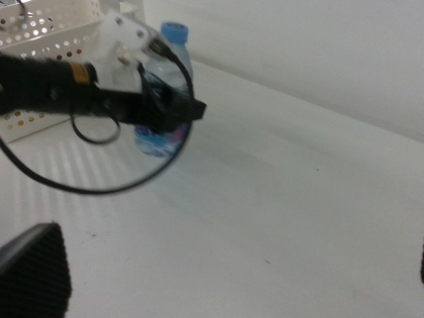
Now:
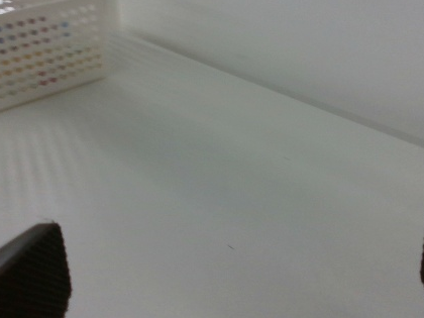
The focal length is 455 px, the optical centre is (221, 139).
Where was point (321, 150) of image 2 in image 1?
[351, 158]
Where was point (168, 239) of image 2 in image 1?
[207, 252]
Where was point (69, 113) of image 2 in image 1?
[106, 130]
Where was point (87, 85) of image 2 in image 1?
hidden
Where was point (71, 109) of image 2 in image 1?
[108, 125]
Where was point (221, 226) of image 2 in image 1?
[257, 238]
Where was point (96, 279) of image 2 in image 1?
[143, 292]
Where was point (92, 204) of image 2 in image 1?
[134, 219]
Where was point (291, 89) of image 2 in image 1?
[318, 95]
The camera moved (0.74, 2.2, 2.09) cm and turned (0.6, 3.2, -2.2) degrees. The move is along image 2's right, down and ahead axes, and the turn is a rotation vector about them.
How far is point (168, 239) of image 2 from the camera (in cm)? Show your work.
Match in image 1: (207, 252)
Lens distortion: small
Without the rotation = (207, 252) rotated by (-0.6, -3.2, 2.2) degrees = (177, 256)
Parallax in y = 256 - 239 = 17 px
Pixels from centre = 256 - 139 = 117 px
Depth = (focal length * move down - pixels from centre * move ahead) / parallax = (455 * 2.2 - 117 * 2.09) / 17 = (1001 - 244.53) / 17 = 756.47 / 17 = 44.5 cm
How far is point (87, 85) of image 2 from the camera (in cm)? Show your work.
Match in image 1: hidden, so can't triangulate
Depth by eye: about 71.7 cm
